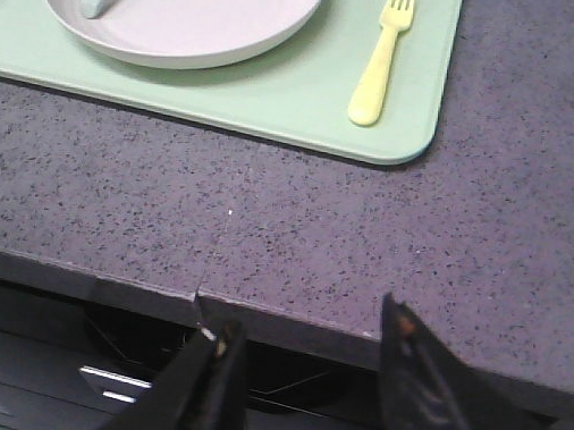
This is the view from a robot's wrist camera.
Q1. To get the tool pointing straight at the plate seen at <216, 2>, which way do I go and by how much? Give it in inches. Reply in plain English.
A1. To center the plate seen at <216, 2> on the tool axis, the gripper moves 3 in to the left and 2 in up.

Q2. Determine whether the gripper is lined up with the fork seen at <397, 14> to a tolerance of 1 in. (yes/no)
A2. No

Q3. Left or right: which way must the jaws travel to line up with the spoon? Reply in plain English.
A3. In the photo, the spoon is found to the left of the gripper.

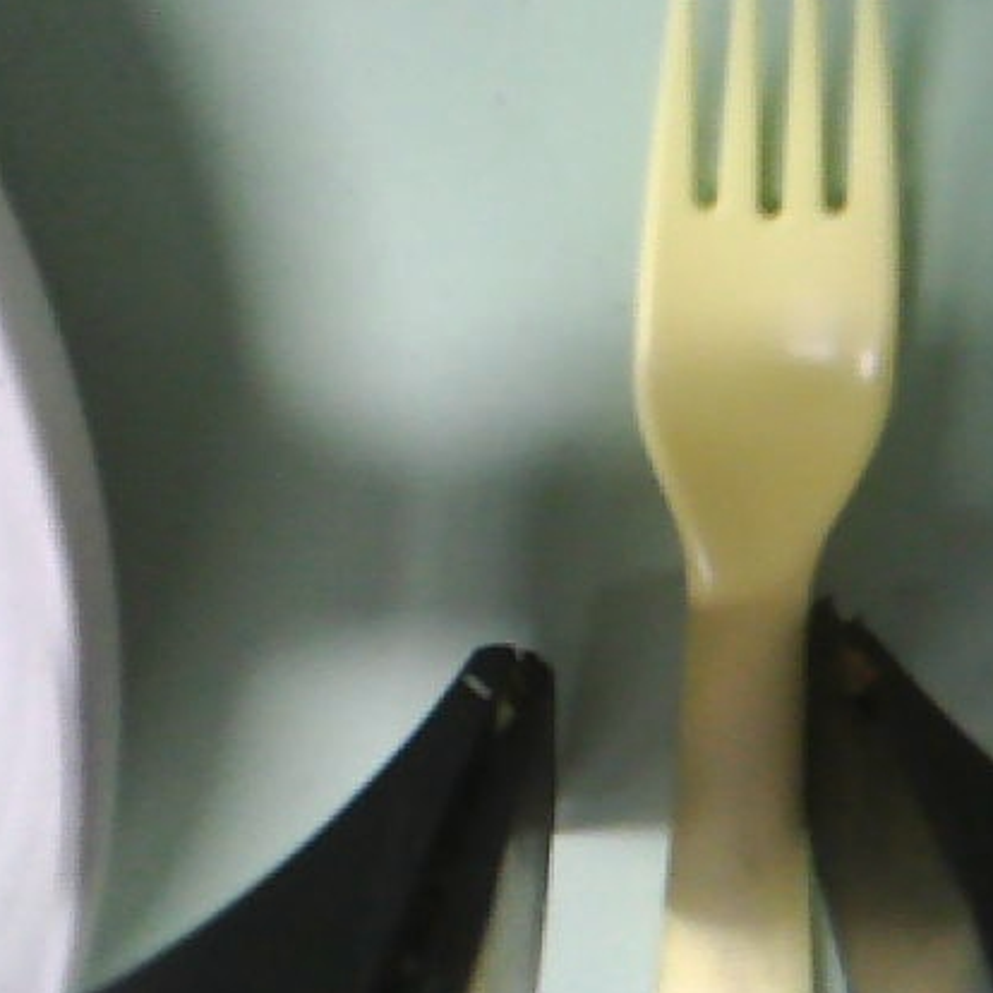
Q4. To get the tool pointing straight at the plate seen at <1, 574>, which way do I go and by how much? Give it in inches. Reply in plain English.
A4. To center the plate seen at <1, 574> on the tool axis, the gripper moves 3 in to the left and 0 in up.

